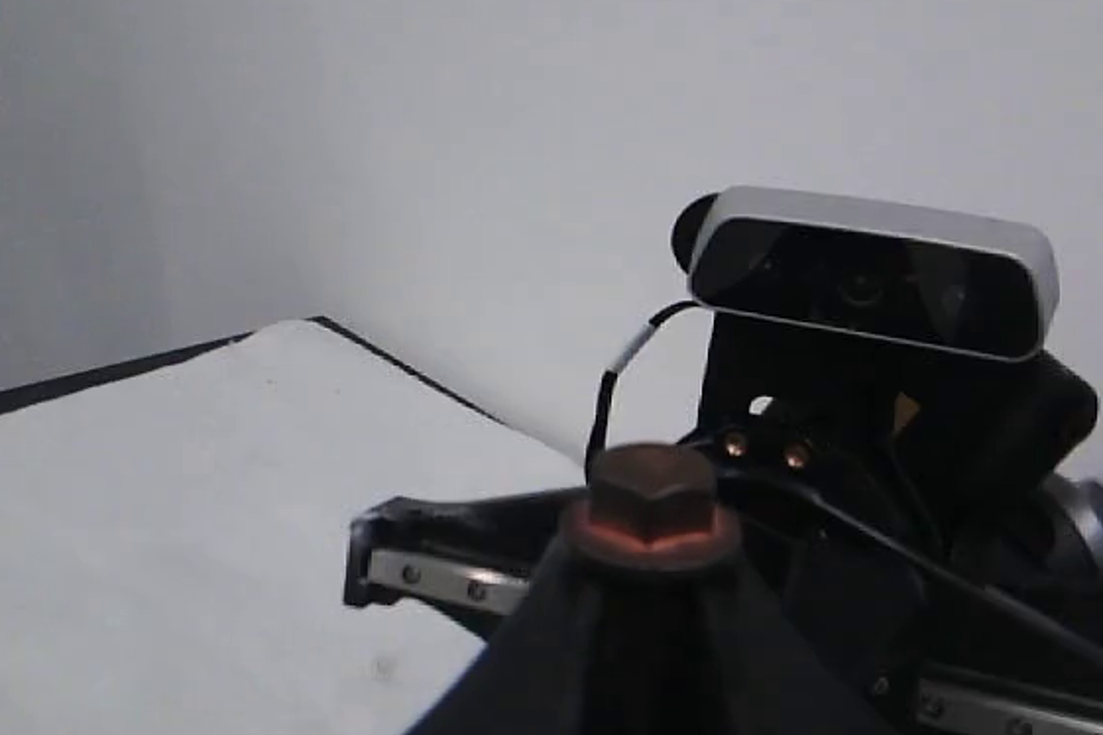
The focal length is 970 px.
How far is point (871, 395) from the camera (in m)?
0.22
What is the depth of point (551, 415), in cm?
82.7
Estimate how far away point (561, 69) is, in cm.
73.7
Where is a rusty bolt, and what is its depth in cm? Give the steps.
Position in the image: (651, 492)
Opposite edges: (588, 494), (714, 494)
Apparent size = 714 - 588 = 126 px
Physical size ≈ 1.4 cm
Distance = focal length · physical size / apparent size = 970 · 1.4 / 126 = 10.8 cm
